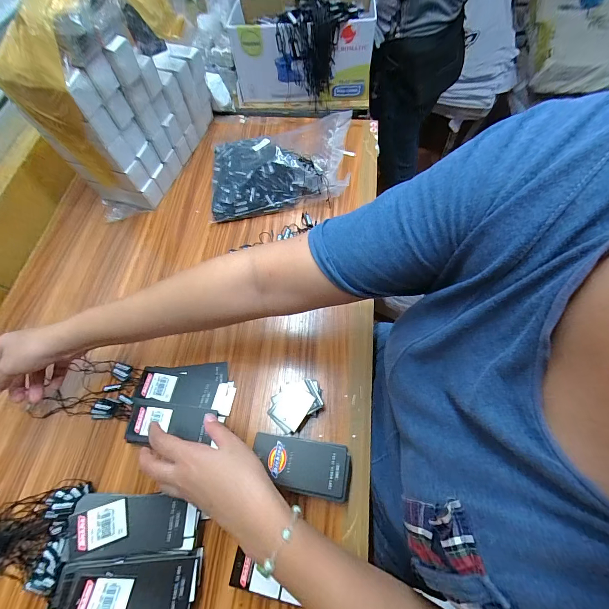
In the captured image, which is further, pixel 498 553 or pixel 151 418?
pixel 151 418

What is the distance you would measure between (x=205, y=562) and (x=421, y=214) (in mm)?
429

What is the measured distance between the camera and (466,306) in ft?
0.71

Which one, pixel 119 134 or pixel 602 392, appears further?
pixel 119 134

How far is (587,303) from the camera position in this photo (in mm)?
150

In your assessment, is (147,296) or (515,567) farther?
(147,296)

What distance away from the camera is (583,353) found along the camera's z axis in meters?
0.15

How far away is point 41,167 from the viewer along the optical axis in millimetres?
546

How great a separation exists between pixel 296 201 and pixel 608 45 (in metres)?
1.55

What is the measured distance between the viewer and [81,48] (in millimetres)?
356

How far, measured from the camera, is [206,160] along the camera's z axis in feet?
1.99

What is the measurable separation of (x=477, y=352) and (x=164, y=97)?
24.05 inches

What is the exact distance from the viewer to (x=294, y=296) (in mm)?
286

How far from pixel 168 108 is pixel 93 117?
0.15 m

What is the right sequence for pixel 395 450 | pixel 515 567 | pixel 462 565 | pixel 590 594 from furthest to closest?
pixel 395 450
pixel 462 565
pixel 515 567
pixel 590 594

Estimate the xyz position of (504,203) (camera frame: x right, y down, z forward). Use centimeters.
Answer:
(11.6, -5.9, 17.0)

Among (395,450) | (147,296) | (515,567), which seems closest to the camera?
(515,567)

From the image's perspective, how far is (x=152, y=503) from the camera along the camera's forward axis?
326mm

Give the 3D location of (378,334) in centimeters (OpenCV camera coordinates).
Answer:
(11.4, 4.6, 45.6)

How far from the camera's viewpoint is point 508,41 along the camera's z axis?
1.41 meters

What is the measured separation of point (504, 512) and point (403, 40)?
1.00 meters

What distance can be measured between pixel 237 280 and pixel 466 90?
5.442 feet

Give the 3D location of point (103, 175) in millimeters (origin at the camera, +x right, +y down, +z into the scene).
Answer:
(-343, -220, 501)
